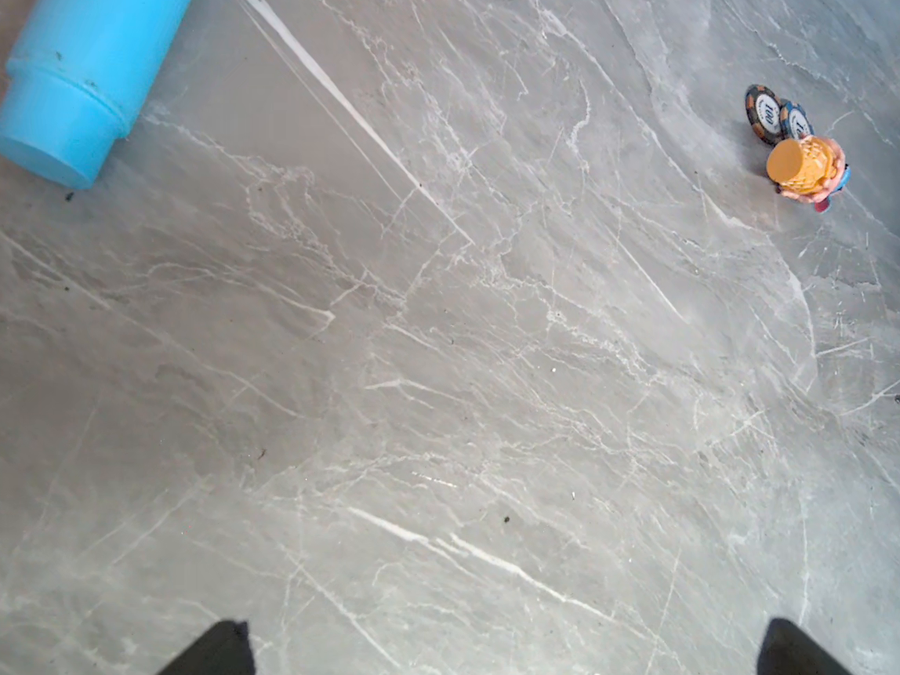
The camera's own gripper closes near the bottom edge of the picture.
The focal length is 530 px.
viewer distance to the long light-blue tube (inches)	6.1
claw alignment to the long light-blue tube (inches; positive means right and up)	-4.4, +3.8
